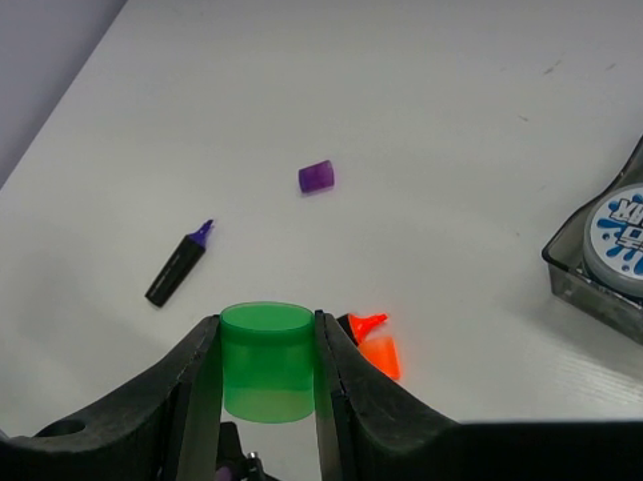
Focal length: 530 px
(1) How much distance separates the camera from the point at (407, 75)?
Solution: 51.6 cm.
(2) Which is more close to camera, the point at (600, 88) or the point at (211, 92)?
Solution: The point at (600, 88).
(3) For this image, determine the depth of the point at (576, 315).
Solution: 36.2 cm.
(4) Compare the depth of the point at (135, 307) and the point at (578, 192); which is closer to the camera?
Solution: The point at (578, 192).
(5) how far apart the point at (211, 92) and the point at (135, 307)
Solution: 27.0 cm.
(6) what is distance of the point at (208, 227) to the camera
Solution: 51.7 cm.
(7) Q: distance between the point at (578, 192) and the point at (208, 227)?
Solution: 32.3 cm.
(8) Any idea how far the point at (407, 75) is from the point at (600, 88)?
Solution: 16.6 cm.
